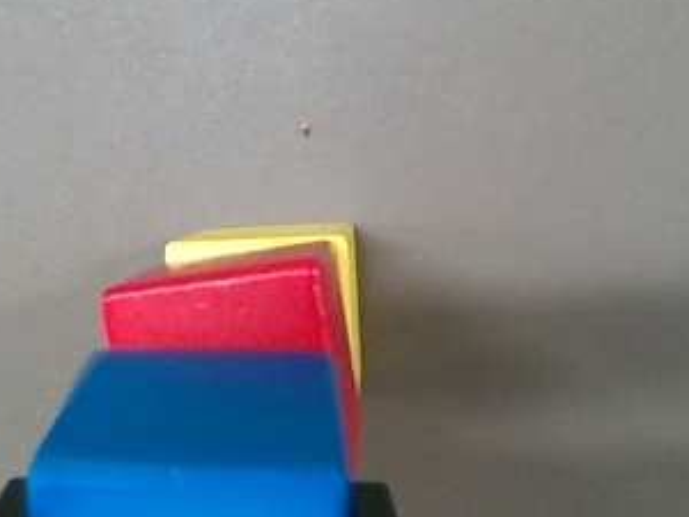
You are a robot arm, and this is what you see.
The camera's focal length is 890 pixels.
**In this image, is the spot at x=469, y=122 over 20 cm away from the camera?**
Yes.

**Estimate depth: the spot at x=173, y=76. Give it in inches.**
11.0 in.

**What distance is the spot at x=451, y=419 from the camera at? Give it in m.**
0.287 m.

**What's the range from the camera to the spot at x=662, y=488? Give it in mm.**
287 mm.

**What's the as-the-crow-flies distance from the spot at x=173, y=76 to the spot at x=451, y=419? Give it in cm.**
14.0 cm.

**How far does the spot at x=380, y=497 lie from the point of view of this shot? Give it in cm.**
15.0 cm.

